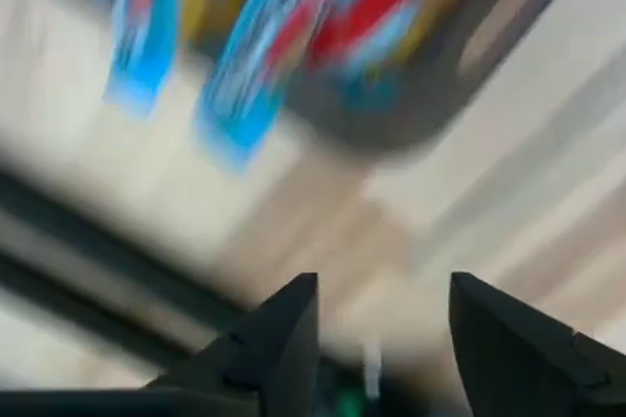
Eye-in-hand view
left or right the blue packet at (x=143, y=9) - Left.
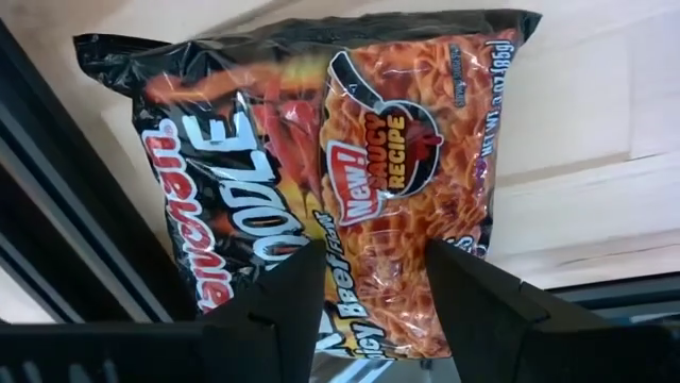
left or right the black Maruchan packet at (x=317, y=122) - Left.
